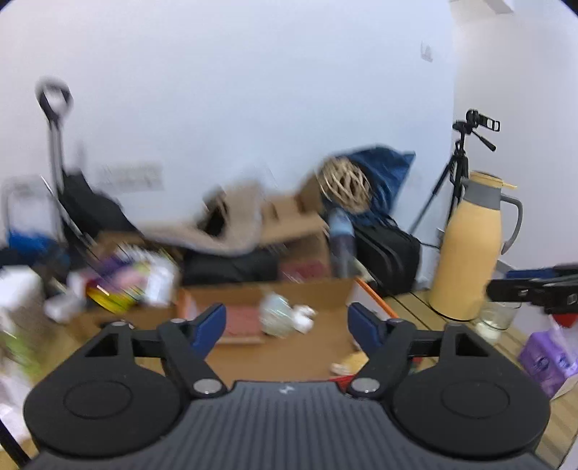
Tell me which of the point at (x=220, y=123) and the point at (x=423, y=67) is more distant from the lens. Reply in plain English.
the point at (x=423, y=67)
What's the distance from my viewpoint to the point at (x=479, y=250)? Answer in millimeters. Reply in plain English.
About 432 mm.
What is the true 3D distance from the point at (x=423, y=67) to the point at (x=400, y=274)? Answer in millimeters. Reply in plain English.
Somewhere around 1092 mm.
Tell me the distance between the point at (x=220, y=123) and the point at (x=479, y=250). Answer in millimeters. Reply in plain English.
I get 853 mm.
